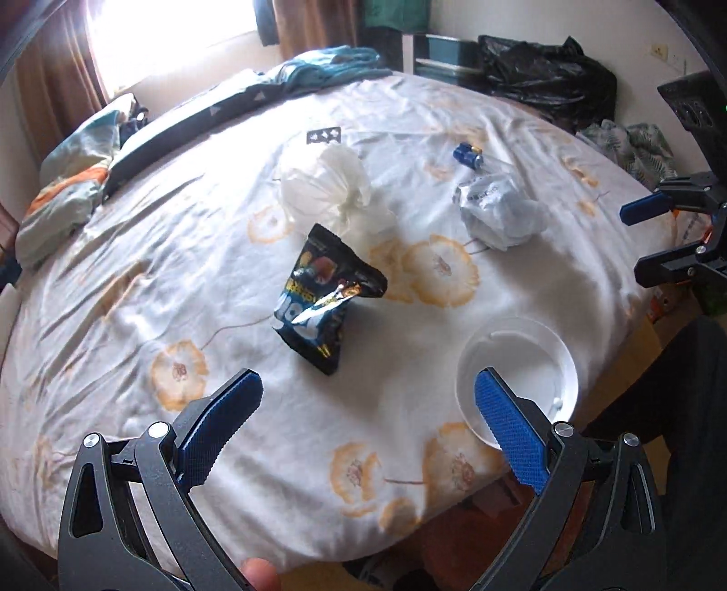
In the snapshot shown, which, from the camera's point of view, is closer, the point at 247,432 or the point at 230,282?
the point at 247,432

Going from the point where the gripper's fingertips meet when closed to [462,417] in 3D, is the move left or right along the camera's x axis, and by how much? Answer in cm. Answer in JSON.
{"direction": "right", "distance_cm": 6.5}

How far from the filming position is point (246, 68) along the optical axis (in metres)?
1.341

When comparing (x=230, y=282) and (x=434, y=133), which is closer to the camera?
(x=230, y=282)

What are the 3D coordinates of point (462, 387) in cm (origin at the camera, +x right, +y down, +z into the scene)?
(6.7, 6.0, 17.0)

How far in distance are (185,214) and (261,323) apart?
0.906 feet

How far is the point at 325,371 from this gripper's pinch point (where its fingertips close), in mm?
59

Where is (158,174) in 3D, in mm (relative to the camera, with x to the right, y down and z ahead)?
(-531, -322, 541)

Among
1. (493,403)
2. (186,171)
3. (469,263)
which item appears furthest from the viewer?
(186,171)

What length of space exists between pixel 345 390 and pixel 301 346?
0.137ft

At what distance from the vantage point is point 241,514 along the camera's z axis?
133 millimetres

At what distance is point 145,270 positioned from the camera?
0.296m

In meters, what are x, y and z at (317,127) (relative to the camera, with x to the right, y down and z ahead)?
(-0.083, -0.326, 0.463)

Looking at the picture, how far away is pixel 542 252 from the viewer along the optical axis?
0.737 ft

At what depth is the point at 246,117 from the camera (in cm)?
62.6

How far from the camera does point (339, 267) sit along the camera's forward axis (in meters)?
0.200

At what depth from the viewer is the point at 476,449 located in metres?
0.145

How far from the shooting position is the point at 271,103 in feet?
2.189

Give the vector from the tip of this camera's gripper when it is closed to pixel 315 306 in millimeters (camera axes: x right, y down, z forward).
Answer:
(-31, -28, 58)

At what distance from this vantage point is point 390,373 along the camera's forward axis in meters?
0.183

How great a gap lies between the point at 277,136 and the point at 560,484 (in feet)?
1.953

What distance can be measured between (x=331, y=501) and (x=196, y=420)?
0.115m

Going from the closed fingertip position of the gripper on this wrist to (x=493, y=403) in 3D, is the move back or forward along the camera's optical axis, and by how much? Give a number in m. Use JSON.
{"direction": "back", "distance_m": 0.037}

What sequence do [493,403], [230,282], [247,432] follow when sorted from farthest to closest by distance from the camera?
[230,282], [247,432], [493,403]

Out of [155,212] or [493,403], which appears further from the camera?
[155,212]

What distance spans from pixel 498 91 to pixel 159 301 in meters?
1.636

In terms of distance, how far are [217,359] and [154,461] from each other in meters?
0.169
